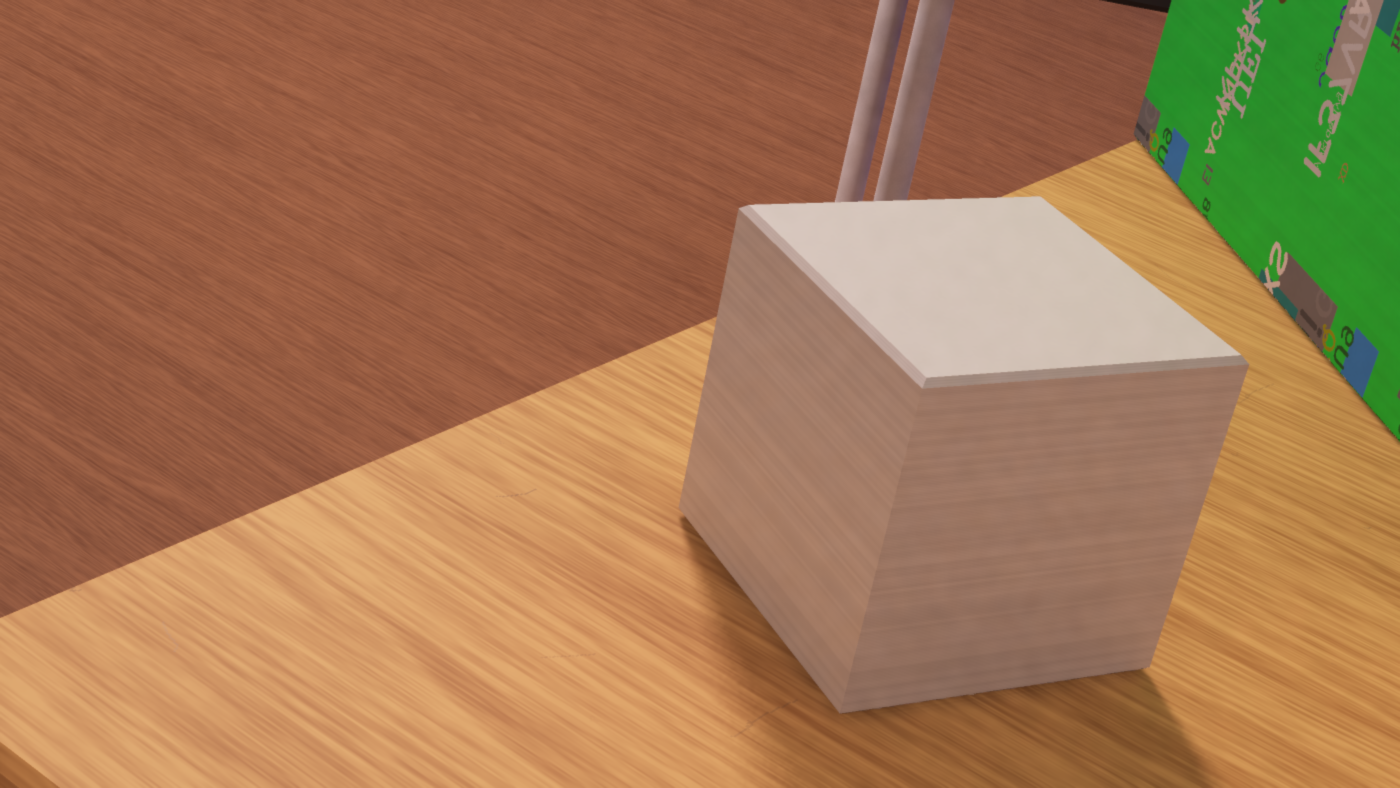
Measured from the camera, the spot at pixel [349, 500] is 12.8 inches away.
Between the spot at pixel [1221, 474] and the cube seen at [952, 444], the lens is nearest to the cube seen at [952, 444].
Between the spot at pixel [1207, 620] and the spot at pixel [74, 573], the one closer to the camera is the spot at pixel [1207, 620].
